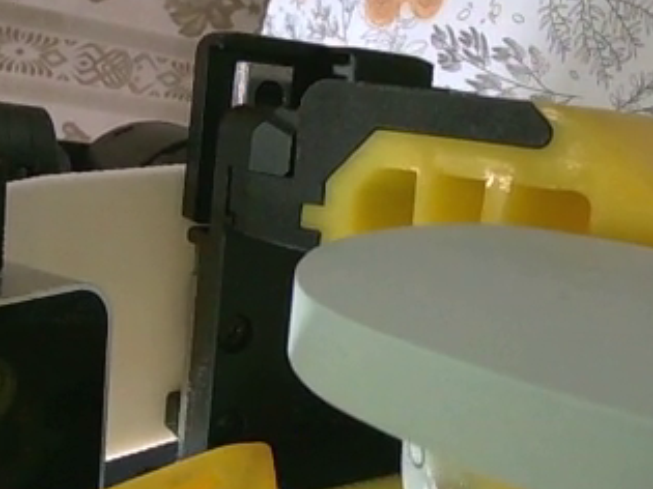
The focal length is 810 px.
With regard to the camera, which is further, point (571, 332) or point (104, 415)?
point (104, 415)

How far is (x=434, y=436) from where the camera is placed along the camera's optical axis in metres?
0.061

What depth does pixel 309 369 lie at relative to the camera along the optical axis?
7.1 centimetres

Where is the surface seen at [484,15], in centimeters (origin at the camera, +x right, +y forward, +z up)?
(7.8, 38.9, 11.4)

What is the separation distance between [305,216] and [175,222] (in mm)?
37

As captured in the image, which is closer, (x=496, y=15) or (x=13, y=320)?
(x=13, y=320)

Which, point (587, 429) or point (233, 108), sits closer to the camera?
point (587, 429)

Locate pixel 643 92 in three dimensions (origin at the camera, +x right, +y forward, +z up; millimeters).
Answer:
(126, 308, 60)

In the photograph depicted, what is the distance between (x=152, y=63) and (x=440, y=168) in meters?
0.575

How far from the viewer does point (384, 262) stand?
0.255 feet

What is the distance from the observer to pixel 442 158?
0.343 ft

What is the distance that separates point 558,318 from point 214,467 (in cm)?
4.1

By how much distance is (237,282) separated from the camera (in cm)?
13.8

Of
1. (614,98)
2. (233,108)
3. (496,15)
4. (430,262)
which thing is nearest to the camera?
(430,262)

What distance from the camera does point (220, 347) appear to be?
13.9 cm

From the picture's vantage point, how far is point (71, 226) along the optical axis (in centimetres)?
13.7

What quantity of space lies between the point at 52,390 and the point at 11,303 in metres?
0.014

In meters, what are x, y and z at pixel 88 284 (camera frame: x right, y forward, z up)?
(-0.033, 0.117, -0.005)

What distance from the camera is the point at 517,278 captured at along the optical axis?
0.072 meters

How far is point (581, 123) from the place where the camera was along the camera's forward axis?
0.093 metres

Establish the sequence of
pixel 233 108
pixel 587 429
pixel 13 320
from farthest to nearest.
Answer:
pixel 233 108 → pixel 13 320 → pixel 587 429
